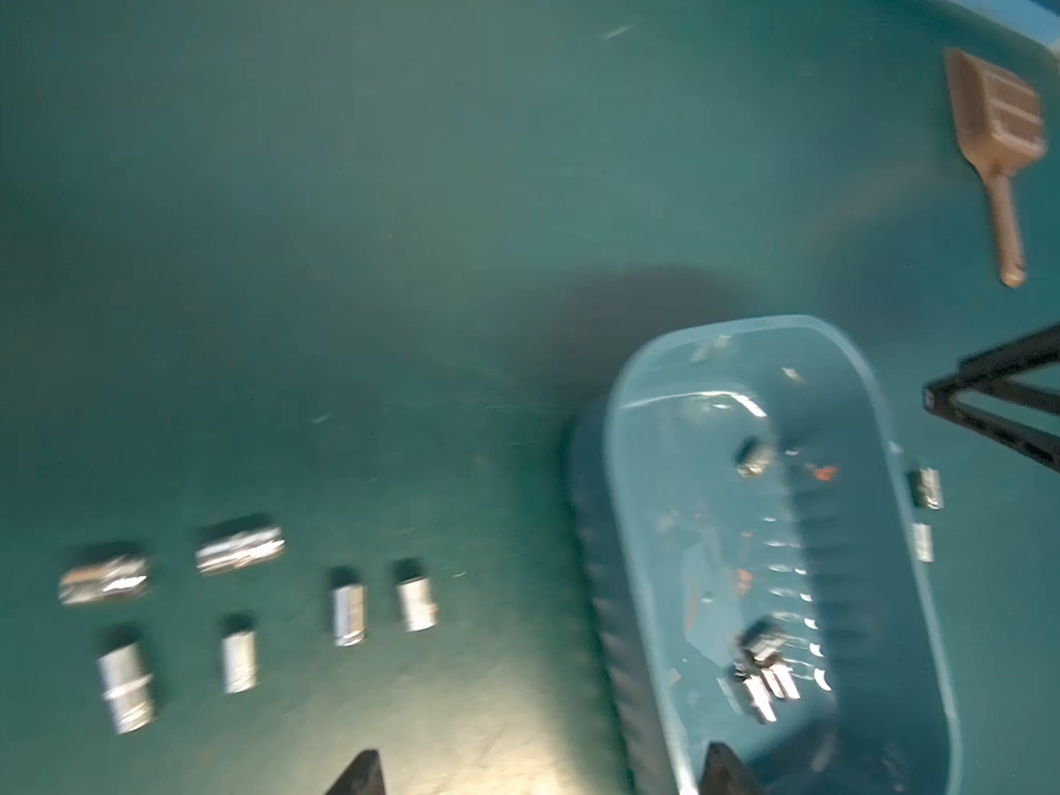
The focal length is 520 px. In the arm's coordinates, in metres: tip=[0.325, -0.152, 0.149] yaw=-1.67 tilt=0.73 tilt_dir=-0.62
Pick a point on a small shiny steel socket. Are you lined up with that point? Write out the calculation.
Small shiny steel socket: pixel (123, 670)
Where the gripper would land if lowered vertically: (419, 614)
Gap right in the image ≈ -0.099 m
Gap up in the image ≈ -0.010 m
Image right, in the arm's axes = (cos(yaw), sin(yaw)) = (cos(-1.67), sin(-1.67)) = (-0.099, -0.995)
Image up, in the arm's axes = (-sin(yaw), cos(yaw)) = (0.995, -0.099)
Move = gap right * image right + gap up * image up = -0.099 * (-0.099, -0.995) + (-0.010) * (0.995, -0.099) = (0.000, 0.099) m
New position = tip + move = (0.325, -0.152) + (0.000, 0.099) = (0.325, -0.053) m
Distance to move = sqrt(0.000^2 + 0.099^2) = 0.099 m
Lined up (within 0.02 m)? 0.099 >= 0.02, so no
